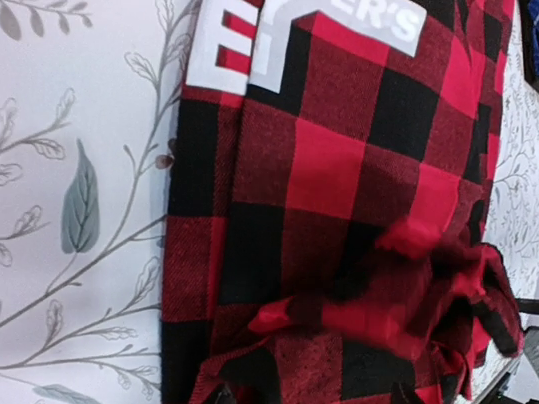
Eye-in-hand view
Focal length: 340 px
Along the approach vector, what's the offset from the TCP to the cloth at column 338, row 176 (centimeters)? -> 7.5
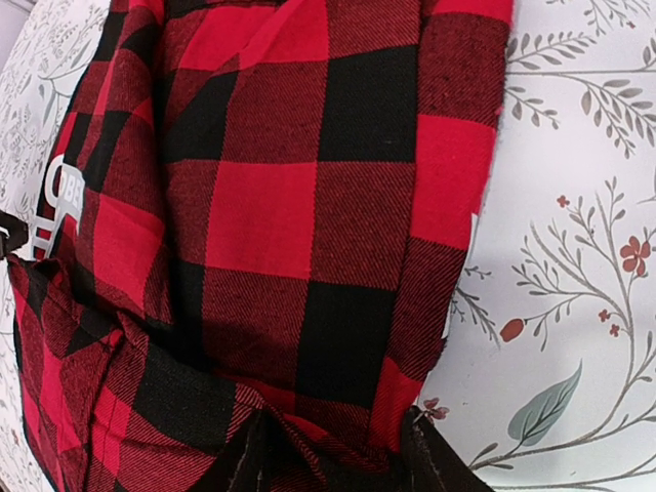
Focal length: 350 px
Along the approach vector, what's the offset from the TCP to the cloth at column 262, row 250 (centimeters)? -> 4.1
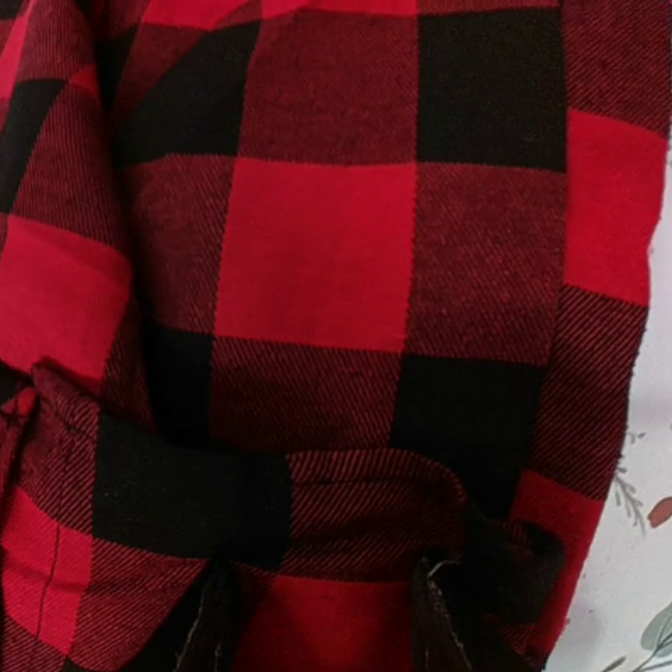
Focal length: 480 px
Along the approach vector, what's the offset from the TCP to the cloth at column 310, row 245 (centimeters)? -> 2.9
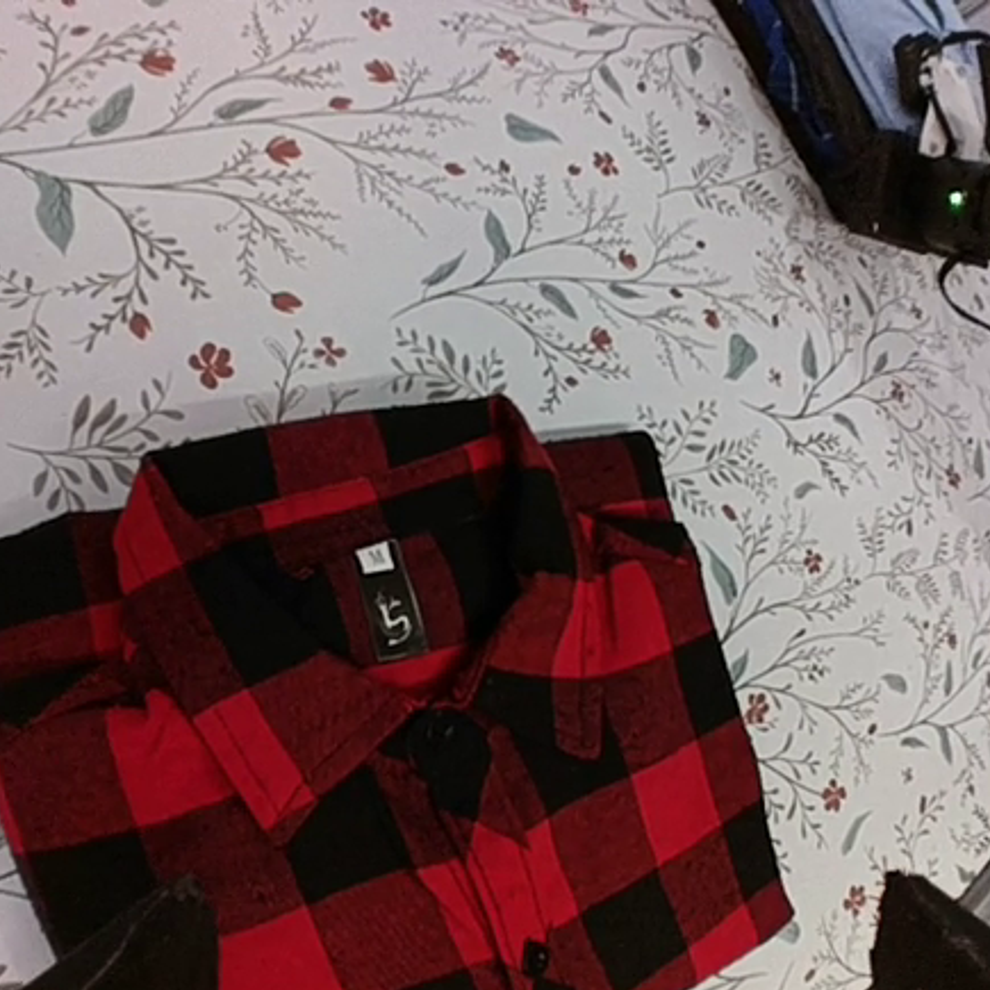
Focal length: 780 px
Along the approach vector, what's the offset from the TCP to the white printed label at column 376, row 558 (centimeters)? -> 15.1
